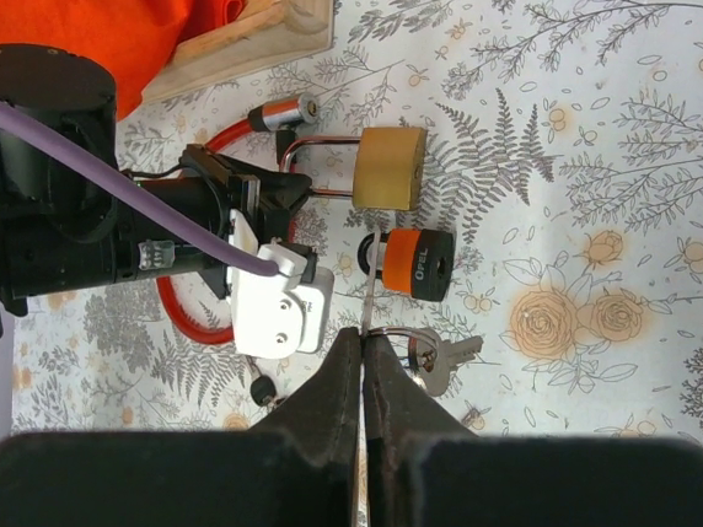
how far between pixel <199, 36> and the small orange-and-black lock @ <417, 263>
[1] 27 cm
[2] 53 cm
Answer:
1
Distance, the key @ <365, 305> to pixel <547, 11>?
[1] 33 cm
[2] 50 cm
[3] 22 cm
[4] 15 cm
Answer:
3
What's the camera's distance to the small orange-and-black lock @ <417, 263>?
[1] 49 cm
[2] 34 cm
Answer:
2
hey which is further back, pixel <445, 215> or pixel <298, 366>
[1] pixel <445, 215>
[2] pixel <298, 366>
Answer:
2
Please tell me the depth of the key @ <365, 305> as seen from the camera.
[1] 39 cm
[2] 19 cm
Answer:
1
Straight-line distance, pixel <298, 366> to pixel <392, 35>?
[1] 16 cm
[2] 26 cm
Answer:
2
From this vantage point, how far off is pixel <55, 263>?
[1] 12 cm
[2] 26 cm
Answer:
2
